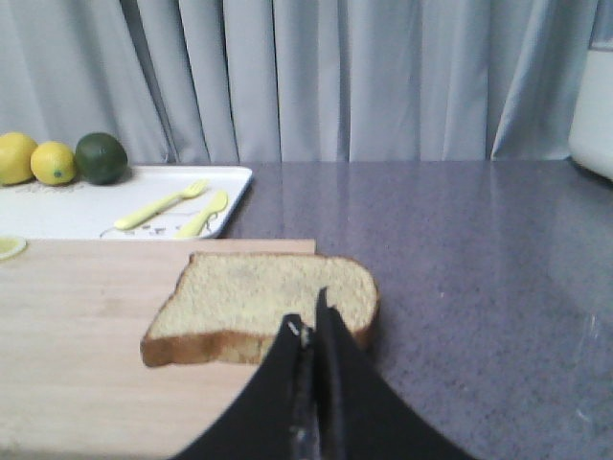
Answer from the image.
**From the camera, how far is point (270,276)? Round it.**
34 cm.

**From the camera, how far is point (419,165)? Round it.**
74 cm.

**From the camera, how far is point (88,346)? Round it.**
30 cm.

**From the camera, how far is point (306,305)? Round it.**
31 cm.

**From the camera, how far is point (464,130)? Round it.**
73 cm.

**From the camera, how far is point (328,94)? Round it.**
75 cm.

